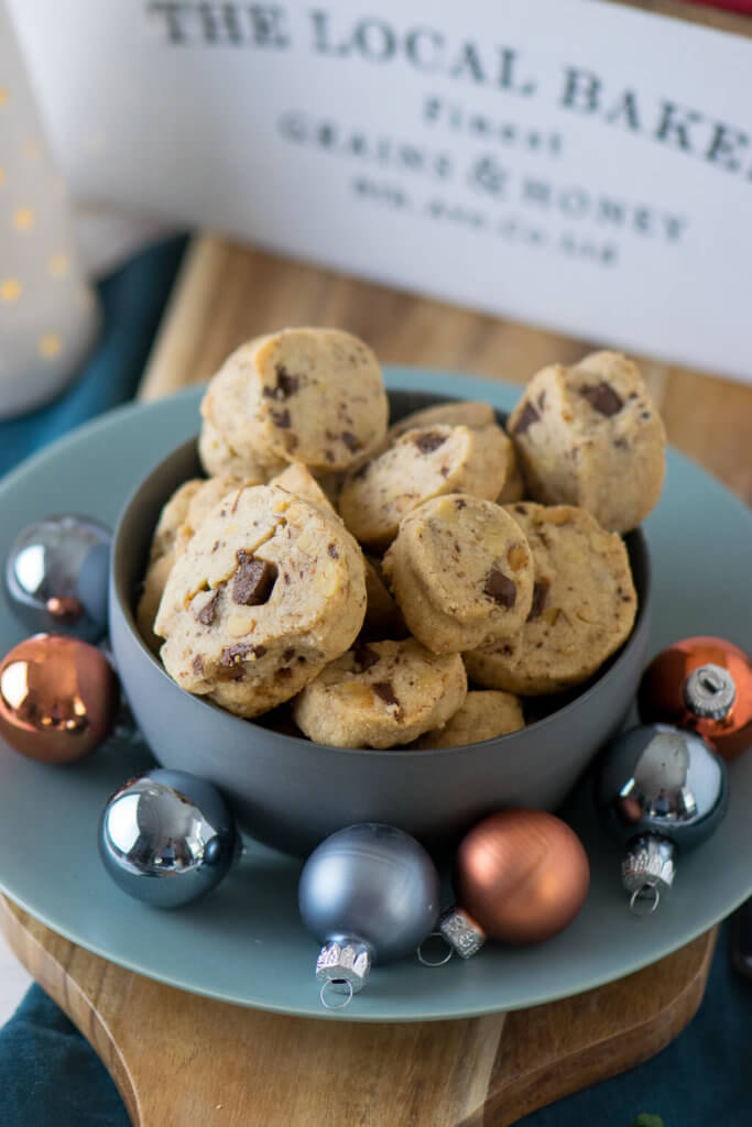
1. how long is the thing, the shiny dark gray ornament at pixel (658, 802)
~4.3 centimetres.
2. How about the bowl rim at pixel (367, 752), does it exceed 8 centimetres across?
Yes.
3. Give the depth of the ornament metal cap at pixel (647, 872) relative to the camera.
~42.2 centimetres.
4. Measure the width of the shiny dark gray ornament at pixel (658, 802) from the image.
~3.0 centimetres.
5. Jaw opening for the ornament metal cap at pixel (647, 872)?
~1.2 centimetres.
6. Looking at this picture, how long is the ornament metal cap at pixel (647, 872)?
~1.8 centimetres.
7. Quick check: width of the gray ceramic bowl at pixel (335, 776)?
~10.5 centimetres.
